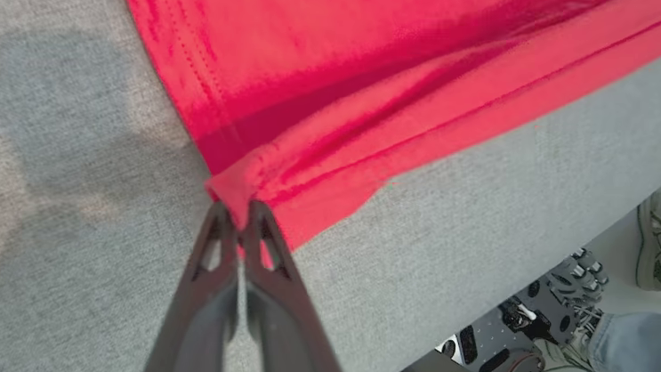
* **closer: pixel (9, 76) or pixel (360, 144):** pixel (9, 76)
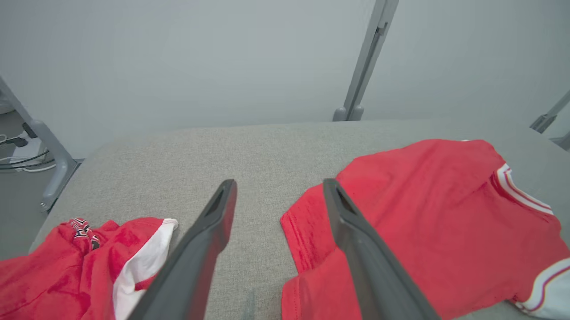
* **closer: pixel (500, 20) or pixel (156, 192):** pixel (156, 192)
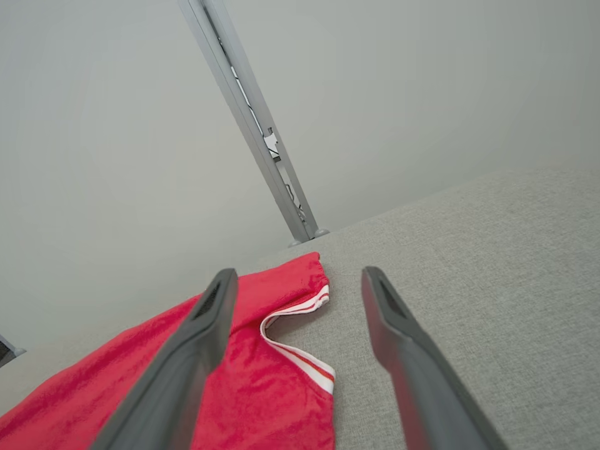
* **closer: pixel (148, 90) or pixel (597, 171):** pixel (597, 171)
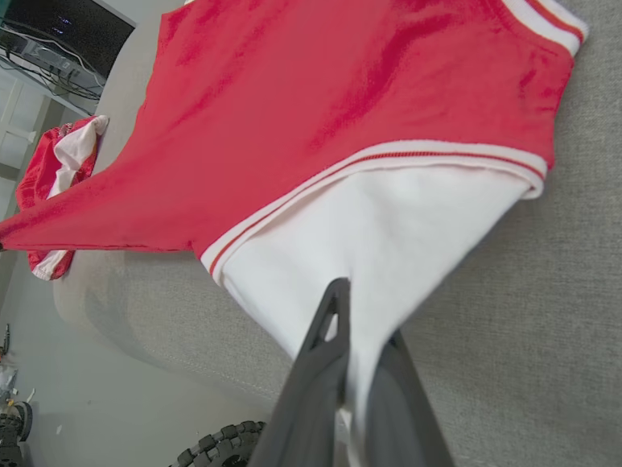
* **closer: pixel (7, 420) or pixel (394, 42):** pixel (394, 42)
